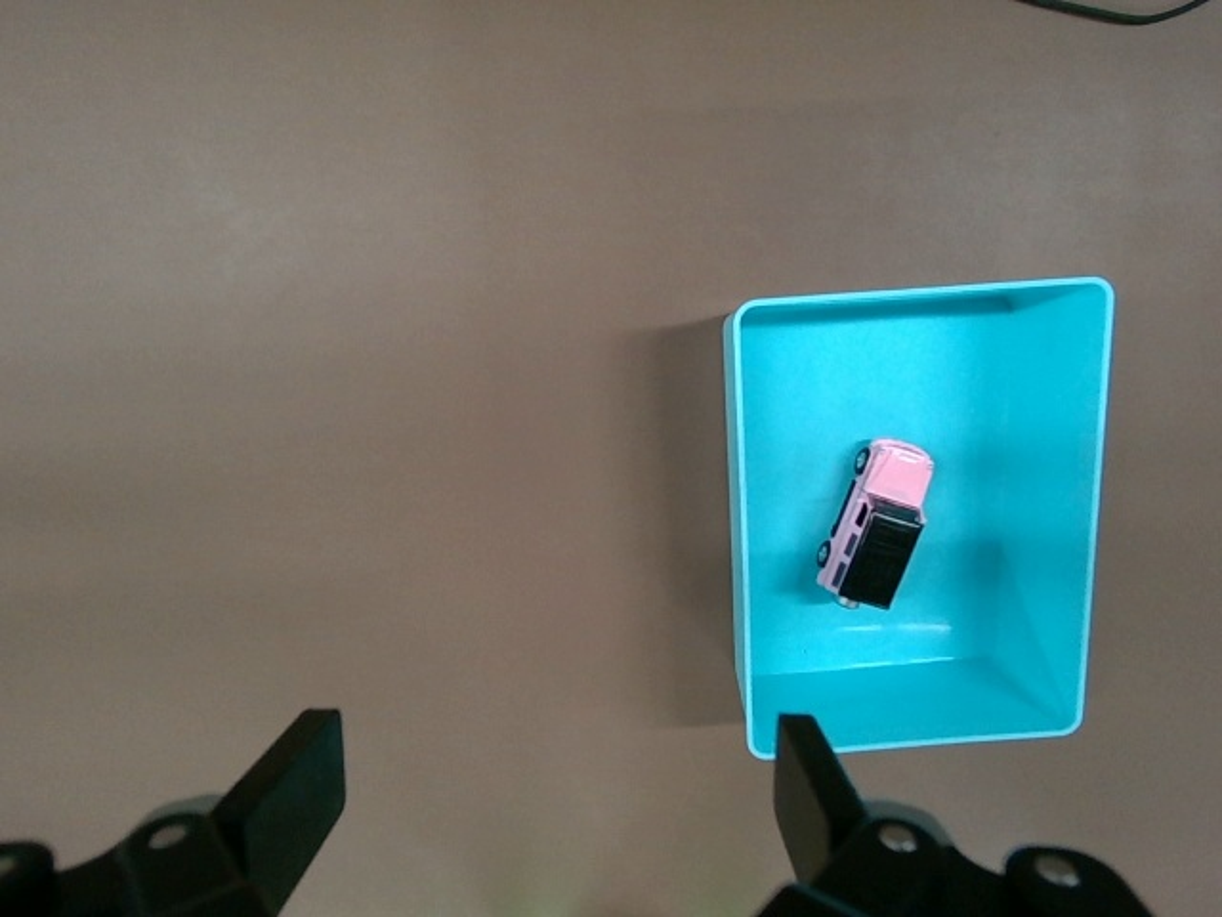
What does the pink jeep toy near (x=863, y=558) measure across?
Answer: 0.059 m
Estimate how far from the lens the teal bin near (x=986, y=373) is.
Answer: 0.574 m
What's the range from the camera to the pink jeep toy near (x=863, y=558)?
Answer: 0.545 m
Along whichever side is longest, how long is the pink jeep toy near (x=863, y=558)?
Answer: 0.131 m
